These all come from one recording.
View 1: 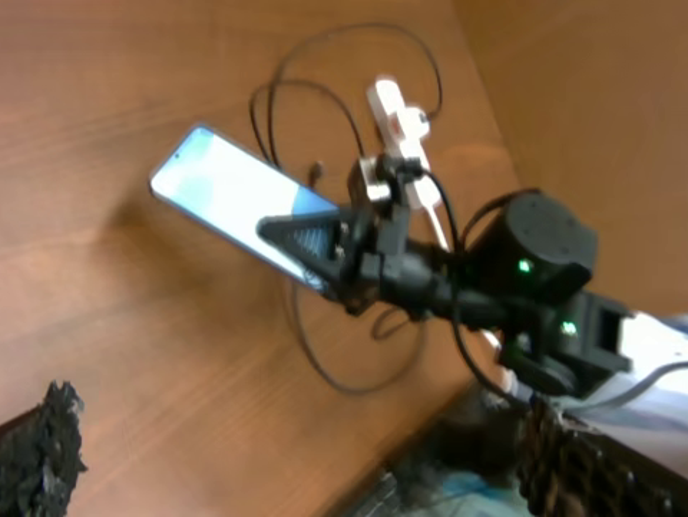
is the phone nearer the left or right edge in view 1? left
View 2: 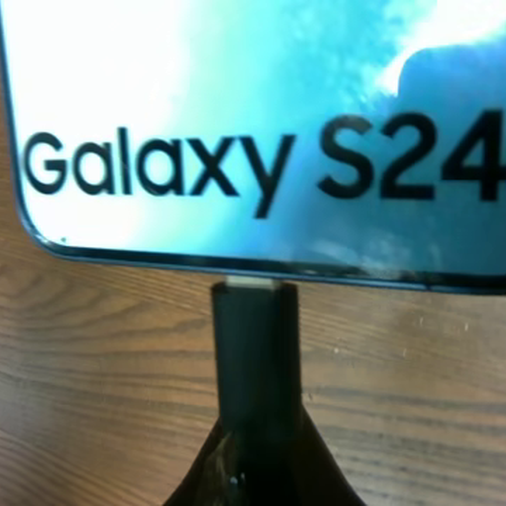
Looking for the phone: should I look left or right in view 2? right
